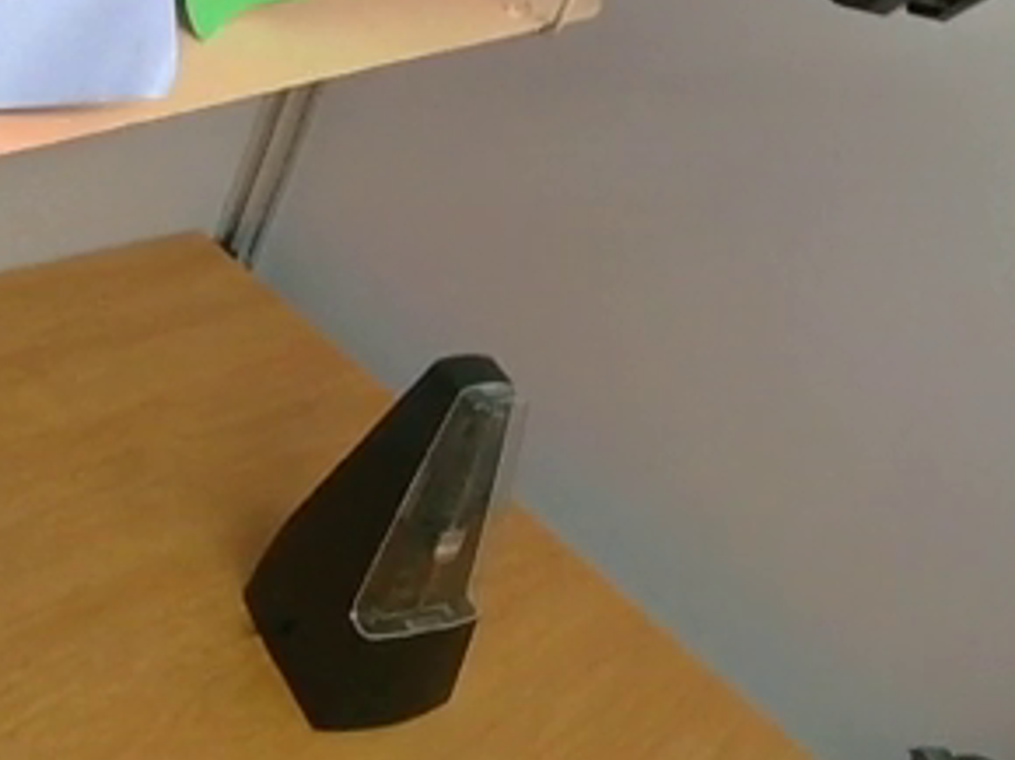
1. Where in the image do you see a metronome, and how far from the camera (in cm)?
<393, 562>, 68.2 centimetres
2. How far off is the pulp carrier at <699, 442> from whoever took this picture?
not in the image
